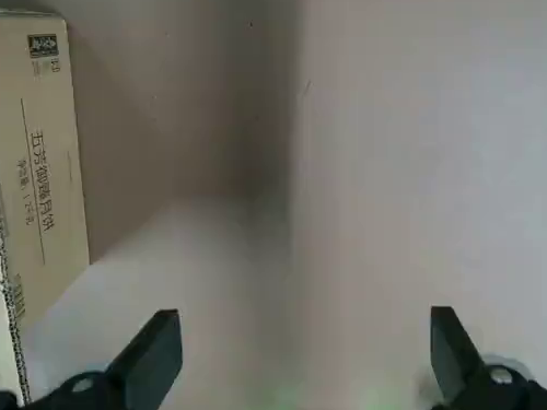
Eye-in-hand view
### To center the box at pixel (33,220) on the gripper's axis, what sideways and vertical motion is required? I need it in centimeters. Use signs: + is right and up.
(-32, -5)

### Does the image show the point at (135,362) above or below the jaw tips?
below

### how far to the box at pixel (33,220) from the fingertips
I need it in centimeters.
44

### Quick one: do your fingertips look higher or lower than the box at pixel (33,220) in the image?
lower

